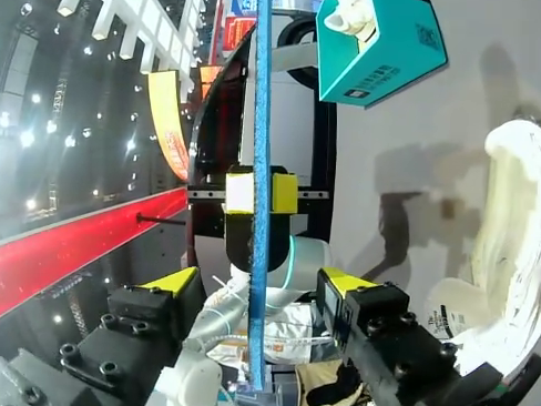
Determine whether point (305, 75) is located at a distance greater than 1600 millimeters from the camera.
Yep.
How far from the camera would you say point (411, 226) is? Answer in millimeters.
405 millimeters.
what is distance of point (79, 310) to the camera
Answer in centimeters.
374.6 centimeters.
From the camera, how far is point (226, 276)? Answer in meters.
2.784 meters.
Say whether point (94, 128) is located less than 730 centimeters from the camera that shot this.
Yep.
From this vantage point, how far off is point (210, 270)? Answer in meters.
2.760 meters.
